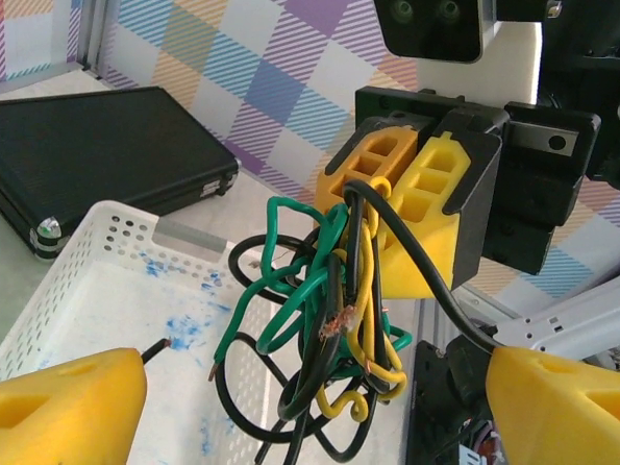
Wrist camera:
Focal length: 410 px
At which pixel can you see a white tray, and how far away, in inches? Return JSON. Answer: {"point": [99, 297], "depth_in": 17.4}
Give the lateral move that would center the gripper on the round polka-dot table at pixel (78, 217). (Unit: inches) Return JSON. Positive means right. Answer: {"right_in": null}
